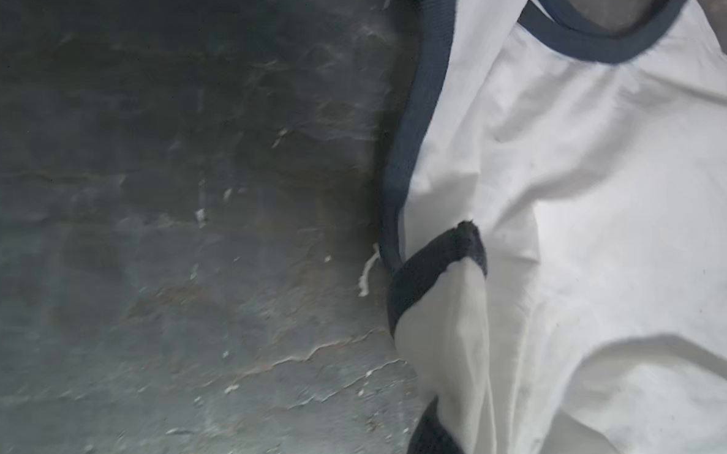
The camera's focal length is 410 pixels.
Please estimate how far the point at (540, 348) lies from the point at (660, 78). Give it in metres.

~0.223 m

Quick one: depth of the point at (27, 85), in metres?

~0.164 m

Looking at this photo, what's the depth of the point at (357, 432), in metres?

~0.206 m

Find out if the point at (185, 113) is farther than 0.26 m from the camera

no

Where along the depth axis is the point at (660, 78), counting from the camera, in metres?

~0.290 m

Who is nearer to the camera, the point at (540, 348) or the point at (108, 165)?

the point at (108, 165)

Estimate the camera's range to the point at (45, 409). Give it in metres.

~0.163 m

